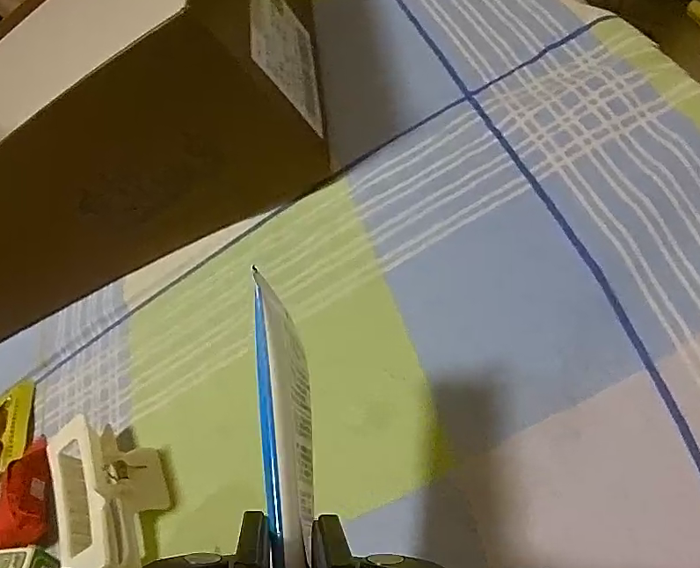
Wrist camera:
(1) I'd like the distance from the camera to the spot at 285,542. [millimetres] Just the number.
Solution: 118
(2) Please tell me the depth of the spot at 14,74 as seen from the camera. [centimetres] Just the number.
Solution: 51.0
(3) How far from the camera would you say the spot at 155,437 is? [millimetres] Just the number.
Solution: 300
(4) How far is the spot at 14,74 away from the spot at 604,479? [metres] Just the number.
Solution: 0.552
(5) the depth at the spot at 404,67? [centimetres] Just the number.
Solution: 35.5
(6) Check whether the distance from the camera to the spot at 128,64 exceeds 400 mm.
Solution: No.
